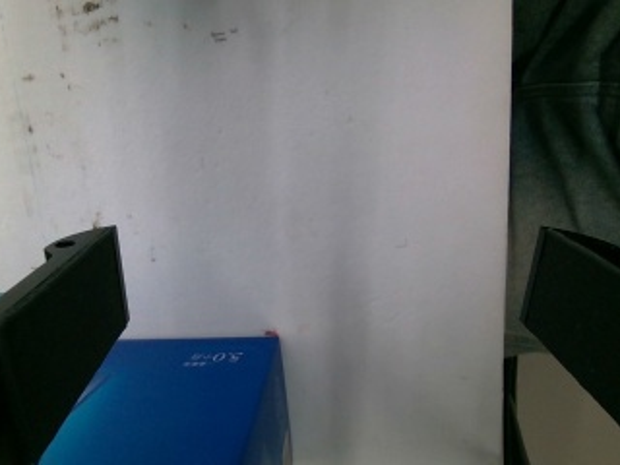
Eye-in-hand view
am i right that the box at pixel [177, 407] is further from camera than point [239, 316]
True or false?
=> false
